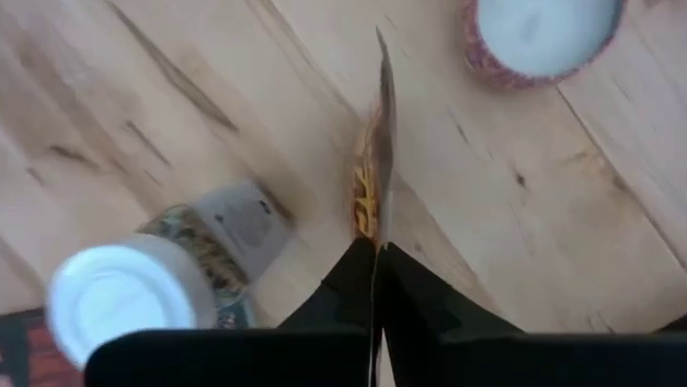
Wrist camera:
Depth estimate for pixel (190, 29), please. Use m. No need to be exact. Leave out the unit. 0.19
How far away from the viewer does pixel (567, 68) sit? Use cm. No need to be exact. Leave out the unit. 15
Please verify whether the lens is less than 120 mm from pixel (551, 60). No
